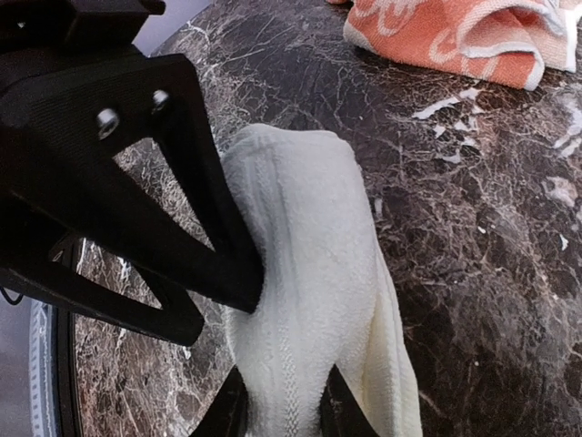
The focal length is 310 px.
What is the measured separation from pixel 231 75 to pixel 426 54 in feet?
0.544

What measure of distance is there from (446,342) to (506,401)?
3.3cm

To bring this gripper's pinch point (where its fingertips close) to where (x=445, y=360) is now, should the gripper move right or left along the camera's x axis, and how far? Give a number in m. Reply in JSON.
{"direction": "right", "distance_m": 0.058}

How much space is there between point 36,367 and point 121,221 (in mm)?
325

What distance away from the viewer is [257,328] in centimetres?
7.9

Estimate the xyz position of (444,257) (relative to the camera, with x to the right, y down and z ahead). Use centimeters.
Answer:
(6.3, 1.5, 10.9)

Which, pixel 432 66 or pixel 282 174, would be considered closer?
pixel 282 174

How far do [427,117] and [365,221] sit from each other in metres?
0.080

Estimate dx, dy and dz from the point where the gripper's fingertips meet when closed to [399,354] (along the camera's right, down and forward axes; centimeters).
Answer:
(4.0, -0.5, 0.2)

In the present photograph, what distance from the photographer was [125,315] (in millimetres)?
84

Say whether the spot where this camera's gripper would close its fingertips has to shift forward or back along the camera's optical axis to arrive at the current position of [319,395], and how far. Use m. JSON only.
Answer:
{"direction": "back", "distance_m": 0.022}

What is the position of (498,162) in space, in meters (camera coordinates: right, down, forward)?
(0.093, -0.024, 0.110)

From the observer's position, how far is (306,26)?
22.4 cm

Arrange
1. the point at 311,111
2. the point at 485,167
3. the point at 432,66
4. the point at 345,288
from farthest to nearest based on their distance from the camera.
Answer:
the point at 311,111 → the point at 432,66 → the point at 485,167 → the point at 345,288

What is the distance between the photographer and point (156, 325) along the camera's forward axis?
3.67 inches

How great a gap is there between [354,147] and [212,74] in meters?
0.184

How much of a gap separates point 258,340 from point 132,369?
0.142 metres

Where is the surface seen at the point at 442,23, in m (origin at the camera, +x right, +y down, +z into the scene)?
(0.086, -0.105, 0.130)

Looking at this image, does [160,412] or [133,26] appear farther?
[160,412]

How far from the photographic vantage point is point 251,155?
0.092 meters

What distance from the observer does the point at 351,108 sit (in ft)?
0.535

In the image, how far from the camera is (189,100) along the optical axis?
3.44 inches

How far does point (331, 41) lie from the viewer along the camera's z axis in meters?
0.199

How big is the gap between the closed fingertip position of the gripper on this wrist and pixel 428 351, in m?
0.053

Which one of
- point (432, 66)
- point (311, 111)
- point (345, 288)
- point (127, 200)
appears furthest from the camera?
point (311, 111)

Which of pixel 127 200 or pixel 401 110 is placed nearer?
pixel 127 200

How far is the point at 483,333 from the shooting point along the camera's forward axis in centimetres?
9.0
